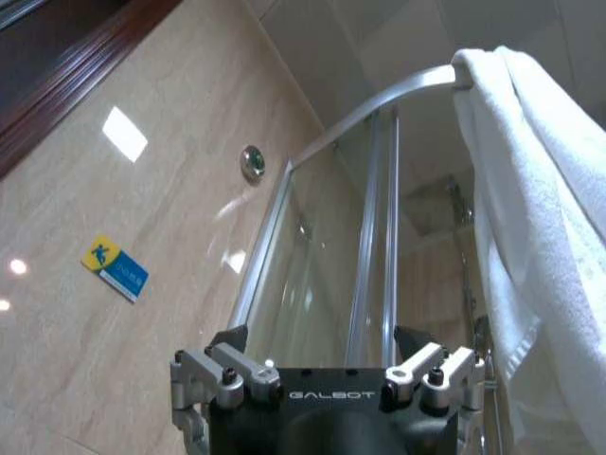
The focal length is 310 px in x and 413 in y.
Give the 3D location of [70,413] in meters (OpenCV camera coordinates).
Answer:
(-0.419, 0.243, 0.548)

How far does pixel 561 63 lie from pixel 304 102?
3.111ft

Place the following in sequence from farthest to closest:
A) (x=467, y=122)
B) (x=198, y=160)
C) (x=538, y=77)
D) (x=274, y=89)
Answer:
(x=274, y=89) → (x=198, y=160) → (x=467, y=122) → (x=538, y=77)

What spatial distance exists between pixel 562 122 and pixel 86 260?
92.5cm

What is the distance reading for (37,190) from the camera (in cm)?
58.7

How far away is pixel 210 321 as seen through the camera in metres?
0.797

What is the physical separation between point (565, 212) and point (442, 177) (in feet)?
2.478

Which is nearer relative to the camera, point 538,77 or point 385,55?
point 538,77

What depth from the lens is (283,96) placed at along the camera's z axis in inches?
50.48

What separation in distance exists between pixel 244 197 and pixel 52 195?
49.0 cm

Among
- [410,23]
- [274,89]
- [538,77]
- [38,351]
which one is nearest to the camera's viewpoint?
[38,351]

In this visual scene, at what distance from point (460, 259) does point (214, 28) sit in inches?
51.73

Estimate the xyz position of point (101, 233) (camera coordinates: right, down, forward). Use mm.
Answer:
(-432, 3, 653)

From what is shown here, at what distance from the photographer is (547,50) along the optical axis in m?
1.075

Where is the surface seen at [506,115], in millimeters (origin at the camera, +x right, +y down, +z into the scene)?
(355, -155, 547)

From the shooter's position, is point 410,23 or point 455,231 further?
point 455,231

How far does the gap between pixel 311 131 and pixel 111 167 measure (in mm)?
851

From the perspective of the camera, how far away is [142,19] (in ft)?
2.826

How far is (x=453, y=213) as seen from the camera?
129.9cm

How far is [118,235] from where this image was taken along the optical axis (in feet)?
2.219

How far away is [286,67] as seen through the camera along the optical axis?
131.8 centimetres

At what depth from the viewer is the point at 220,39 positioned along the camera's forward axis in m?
1.080
